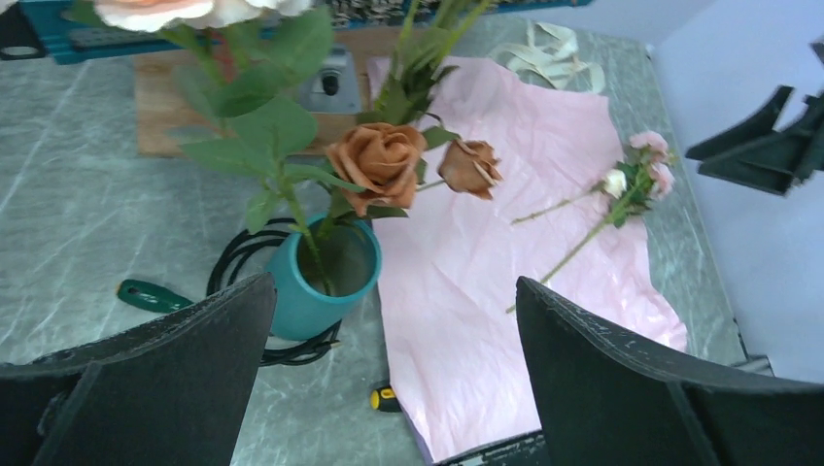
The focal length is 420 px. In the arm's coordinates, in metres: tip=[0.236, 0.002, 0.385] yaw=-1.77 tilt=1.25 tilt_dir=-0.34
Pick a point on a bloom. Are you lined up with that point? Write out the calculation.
Bloom: at (467, 170)
Where the gripper would land, going straight down: (283, 348)
Offset right in the picture ≈ 0.079 m
Offset up in the picture ≈ 0.101 m
Picture right, in the arm's axes = (cos(yaw), sin(yaw)) = (cos(-1.77), sin(-1.77)) = (-0.198, -0.980)
Picture up, in the arm's axes = (-sin(yaw), cos(yaw)) = (0.980, -0.198)
Move = offset right * picture right + offset up * picture up = 0.079 * (-0.198, -0.980) + 0.101 * (0.980, -0.198) = (0.083, -0.097) m
New position = tip + move = (0.236, 0.002) + (0.083, -0.097) = (0.319, -0.095) m
Distance to move = sqrt(0.083^2 + (-0.097)^2) = 0.128 m
Lined up (within 0.02 m)? 0.128 >= 0.02, so no
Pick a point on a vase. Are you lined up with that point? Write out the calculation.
Vase: at (310, 311)
Where the gripper would land, going straight down: (283, 348)
Offset right in the picture ≈ 0.001 m
Offset up in the picture ≈ 0.019 m
Picture right, in the arm's axes = (cos(yaw), sin(yaw)) = (cos(-1.77), sin(-1.77)) = (-0.198, -0.980)
Picture up, in the arm's axes = (-sin(yaw), cos(yaw)) = (0.980, -0.198)
Move = offset right * picture right + offset up * picture up = 0.001 * (-0.198, -0.980) + 0.019 * (0.980, -0.198) = (0.018, -0.005) m
New position = tip + move = (0.236, 0.002) + (0.018, -0.005) = (0.254, -0.003) m
Distance to move = sqrt(0.018^2 + (-0.005)^2) = 0.019 m
Lined up (within 0.02 m)? 0.019 < 0.02, so yes
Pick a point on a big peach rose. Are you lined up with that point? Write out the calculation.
Big peach rose: at (376, 152)
Where the gripper would land, going straight down: (283, 348)
Offset right in the picture ≈ 0.003 m
Offset up in the picture ≈ 0.075 m
Picture right, in the arm's axes = (cos(yaw), sin(yaw)) = (cos(-1.77), sin(-1.77)) = (-0.198, -0.980)
Picture up, in the arm's axes = (-sin(yaw), cos(yaw)) = (0.980, -0.198)
Move = offset right * picture right + offset up * picture up = 0.003 * (-0.198, -0.980) + 0.075 * (0.980, -0.198) = (0.073, -0.018) m
New position = tip + move = (0.236, 0.002) + (0.073, -0.018) = (0.309, -0.016) m
Distance to move = sqrt(0.073^2 + (-0.018)^2) = 0.075 m
Lined up (within 0.02 m)? 0.075 >= 0.02, so no
